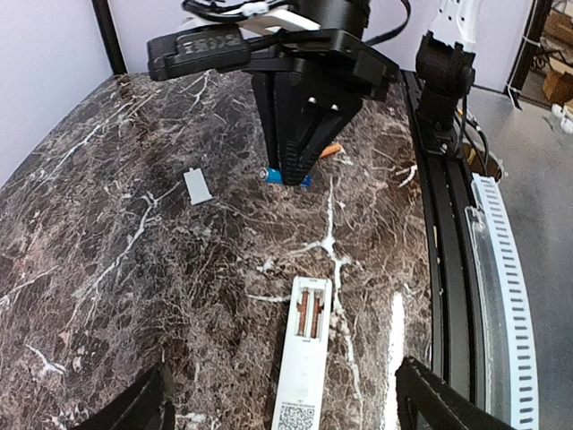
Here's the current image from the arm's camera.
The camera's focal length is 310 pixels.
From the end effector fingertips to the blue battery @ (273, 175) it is 15.1 cm.
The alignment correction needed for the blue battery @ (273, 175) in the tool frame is 0.7 cm to the left and 2.5 cm up.
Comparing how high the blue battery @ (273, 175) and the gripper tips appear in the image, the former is higher.
